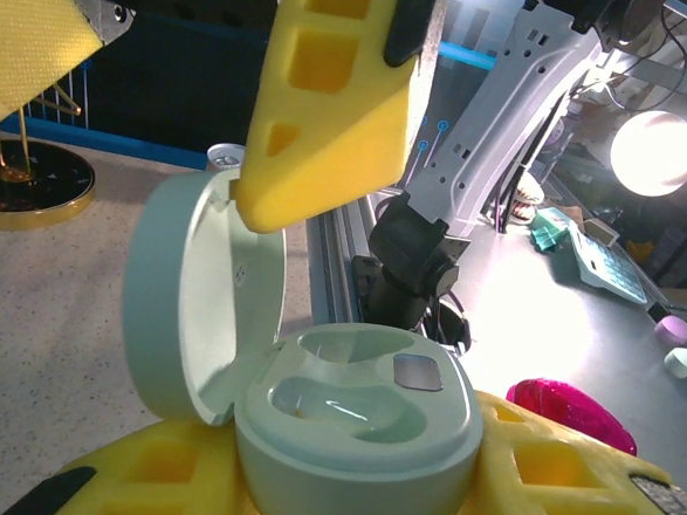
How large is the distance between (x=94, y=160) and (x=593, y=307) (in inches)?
29.15

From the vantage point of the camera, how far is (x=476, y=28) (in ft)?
2.087

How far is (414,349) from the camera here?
3.45 inches

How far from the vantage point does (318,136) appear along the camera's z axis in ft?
0.246

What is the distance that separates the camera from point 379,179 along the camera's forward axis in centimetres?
9.3

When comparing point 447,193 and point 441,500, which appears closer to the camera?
point 441,500

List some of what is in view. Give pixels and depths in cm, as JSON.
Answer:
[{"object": "pale green charging case", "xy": [358, 425], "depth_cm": 6.8}]

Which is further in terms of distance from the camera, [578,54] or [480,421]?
[578,54]

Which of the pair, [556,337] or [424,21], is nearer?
[424,21]

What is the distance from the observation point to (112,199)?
0.550 metres

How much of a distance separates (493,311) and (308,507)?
57.8 cm

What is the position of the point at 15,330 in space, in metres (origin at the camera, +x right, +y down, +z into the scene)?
(-0.275, 0.061, 0.384)

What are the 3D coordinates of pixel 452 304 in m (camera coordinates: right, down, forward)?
(0.139, 0.060, 0.578)

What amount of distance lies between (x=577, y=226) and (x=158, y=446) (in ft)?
2.819

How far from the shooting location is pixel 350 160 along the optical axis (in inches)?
3.23

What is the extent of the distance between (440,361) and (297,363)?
1.05 inches

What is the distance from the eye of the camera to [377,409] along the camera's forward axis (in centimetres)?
7.0

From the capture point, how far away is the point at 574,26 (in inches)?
13.35
